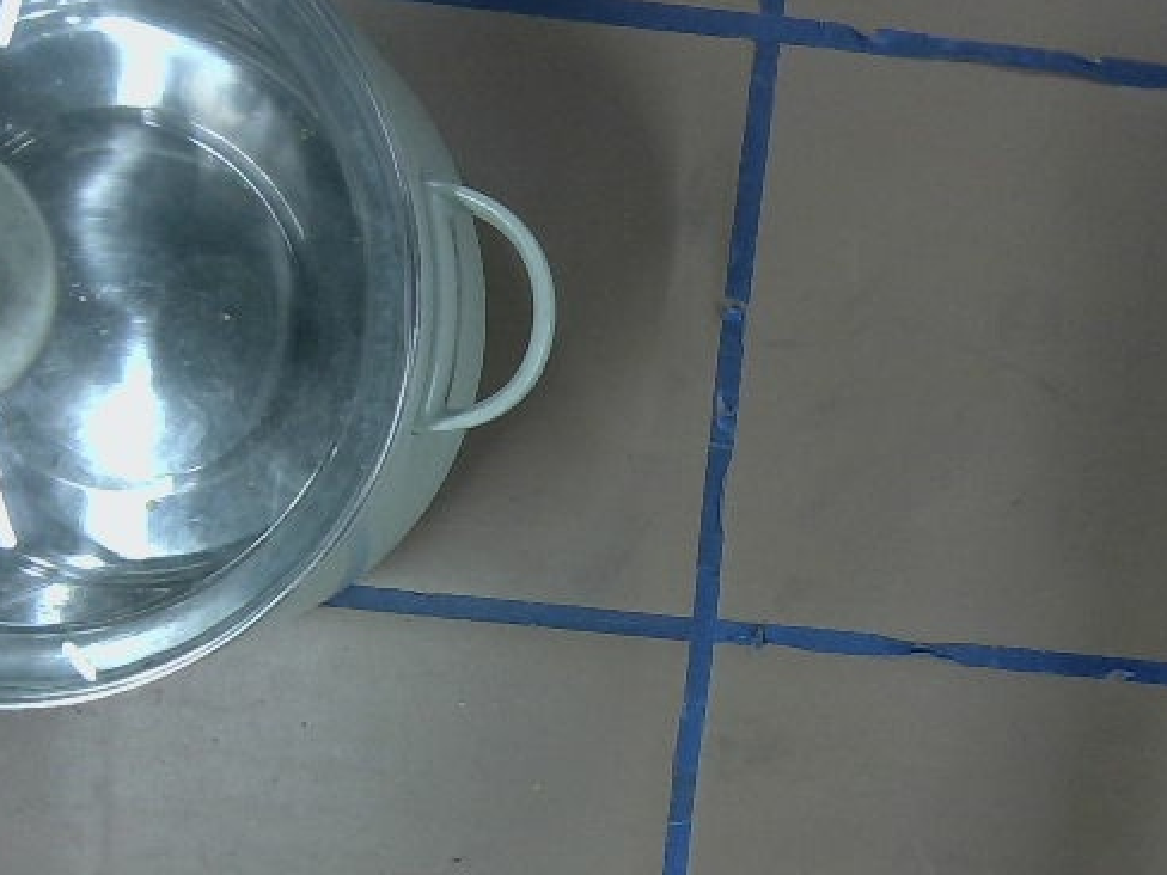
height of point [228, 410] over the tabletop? 47 mm
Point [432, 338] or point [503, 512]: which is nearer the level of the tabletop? point [503, 512]
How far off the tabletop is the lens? 449 mm
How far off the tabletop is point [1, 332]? 168 mm
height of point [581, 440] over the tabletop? 0 mm
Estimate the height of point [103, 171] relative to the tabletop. 47 mm
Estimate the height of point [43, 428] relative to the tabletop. 53 mm
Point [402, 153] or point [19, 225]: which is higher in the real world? point [19, 225]
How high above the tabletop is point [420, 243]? 128 mm
